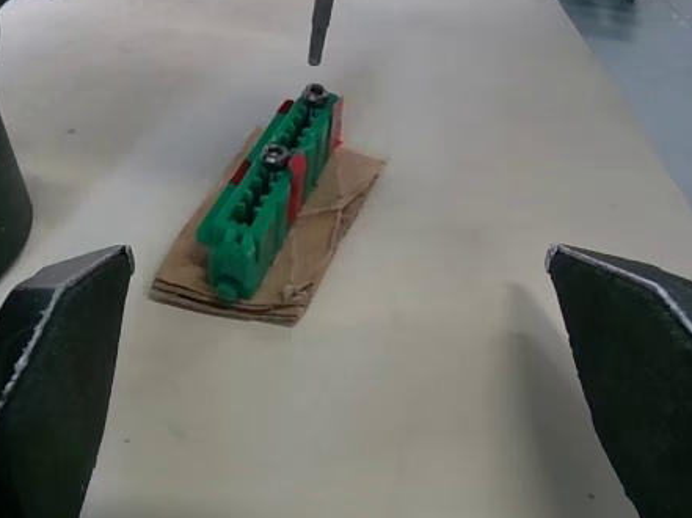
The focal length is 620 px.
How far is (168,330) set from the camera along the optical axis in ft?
0.332

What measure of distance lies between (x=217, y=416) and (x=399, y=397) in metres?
0.028

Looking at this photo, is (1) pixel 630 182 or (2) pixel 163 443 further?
(1) pixel 630 182

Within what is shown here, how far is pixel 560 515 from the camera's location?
0.287 ft

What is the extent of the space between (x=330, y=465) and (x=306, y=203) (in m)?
0.051

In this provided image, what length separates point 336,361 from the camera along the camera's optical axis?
3.94 inches

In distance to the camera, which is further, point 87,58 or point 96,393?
point 87,58

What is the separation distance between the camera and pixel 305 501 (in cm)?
8.4

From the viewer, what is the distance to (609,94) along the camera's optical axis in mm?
163

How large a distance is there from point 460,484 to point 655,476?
0.025 m

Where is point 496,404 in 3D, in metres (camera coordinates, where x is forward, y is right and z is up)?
(0.098, 0.023, -0.022)

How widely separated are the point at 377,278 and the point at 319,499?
1.63 inches

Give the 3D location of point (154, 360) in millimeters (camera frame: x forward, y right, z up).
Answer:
(97, -30, -16)

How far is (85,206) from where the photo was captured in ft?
0.390

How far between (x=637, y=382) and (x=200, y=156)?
93 millimetres

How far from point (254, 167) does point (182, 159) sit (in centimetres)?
3.1

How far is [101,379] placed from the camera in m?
0.079

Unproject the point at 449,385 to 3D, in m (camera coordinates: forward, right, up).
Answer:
(0.099, 0.016, -0.019)

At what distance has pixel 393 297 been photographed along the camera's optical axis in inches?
4.34

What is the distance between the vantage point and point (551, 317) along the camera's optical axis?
11.1cm

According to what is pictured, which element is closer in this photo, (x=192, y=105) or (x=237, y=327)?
(x=237, y=327)
